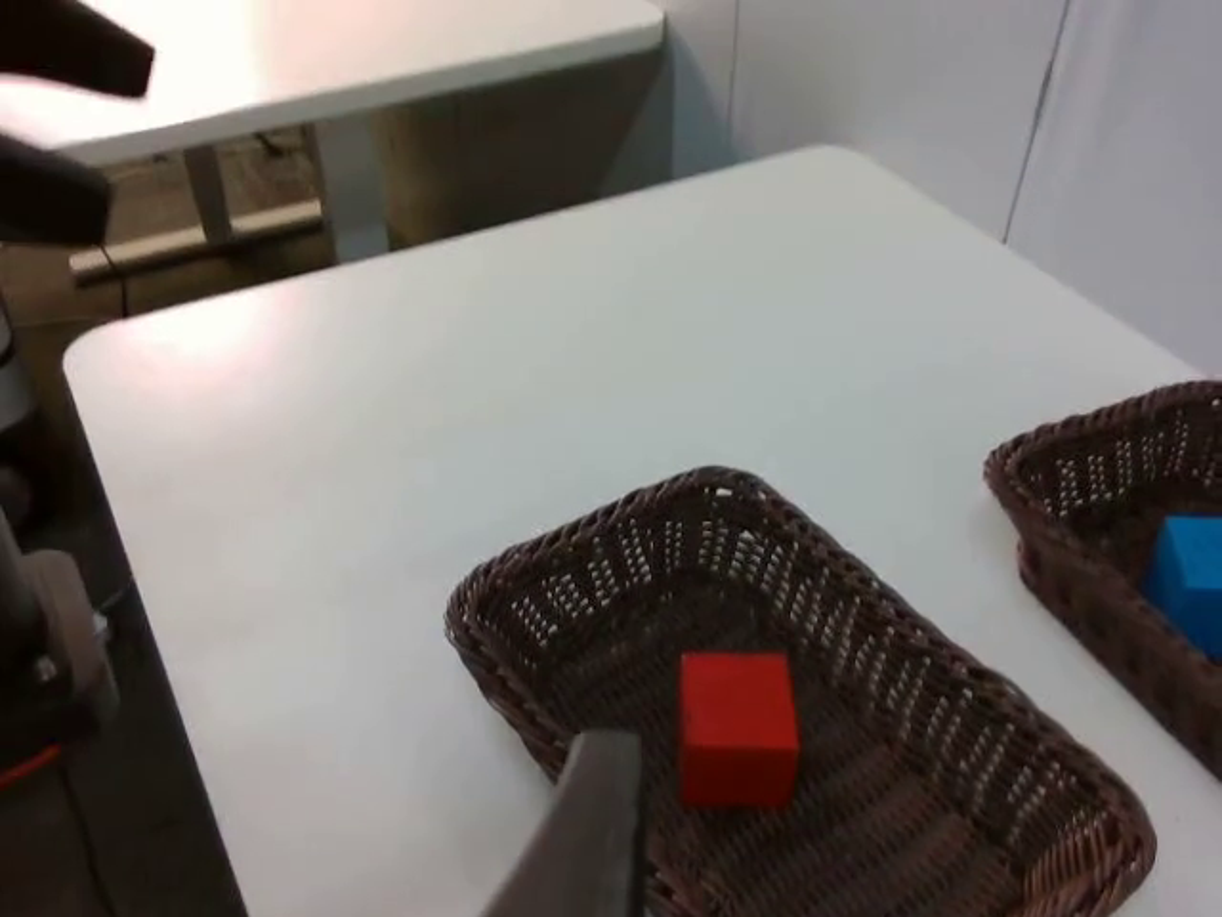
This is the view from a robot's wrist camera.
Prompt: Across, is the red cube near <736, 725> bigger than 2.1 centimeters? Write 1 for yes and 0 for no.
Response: 1

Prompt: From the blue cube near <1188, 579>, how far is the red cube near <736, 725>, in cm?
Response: 24.2

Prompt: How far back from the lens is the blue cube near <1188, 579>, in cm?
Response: 56.9

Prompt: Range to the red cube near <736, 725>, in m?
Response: 0.506

